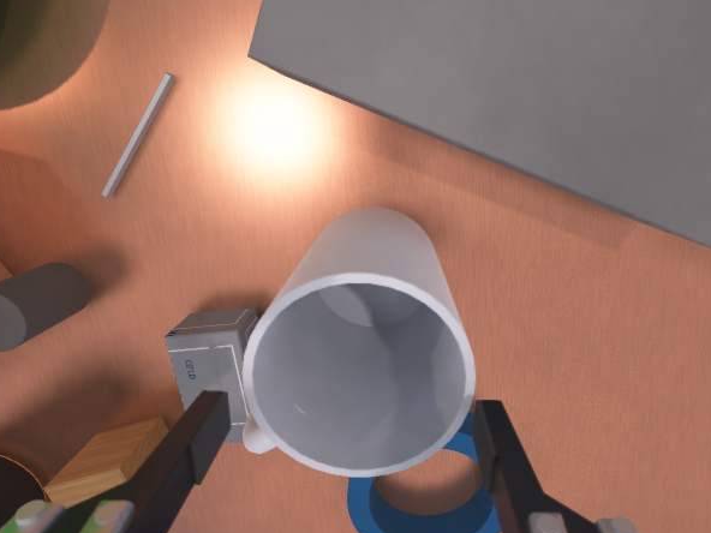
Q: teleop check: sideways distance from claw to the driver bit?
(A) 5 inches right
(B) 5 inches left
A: B
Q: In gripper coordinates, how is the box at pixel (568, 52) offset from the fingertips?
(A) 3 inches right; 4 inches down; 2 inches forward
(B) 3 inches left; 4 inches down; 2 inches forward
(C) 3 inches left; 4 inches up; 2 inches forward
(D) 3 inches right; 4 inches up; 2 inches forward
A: D
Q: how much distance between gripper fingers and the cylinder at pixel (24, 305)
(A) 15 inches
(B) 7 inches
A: B
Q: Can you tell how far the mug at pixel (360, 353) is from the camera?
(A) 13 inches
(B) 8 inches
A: B
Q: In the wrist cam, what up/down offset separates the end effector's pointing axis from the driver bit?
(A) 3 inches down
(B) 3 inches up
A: B
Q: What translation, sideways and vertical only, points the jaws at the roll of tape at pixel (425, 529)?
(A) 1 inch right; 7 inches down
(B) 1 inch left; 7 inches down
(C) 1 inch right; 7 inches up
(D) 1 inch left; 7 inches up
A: A
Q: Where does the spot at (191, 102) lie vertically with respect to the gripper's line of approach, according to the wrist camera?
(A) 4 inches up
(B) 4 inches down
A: A
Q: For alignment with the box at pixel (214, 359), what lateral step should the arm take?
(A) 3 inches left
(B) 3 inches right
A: A
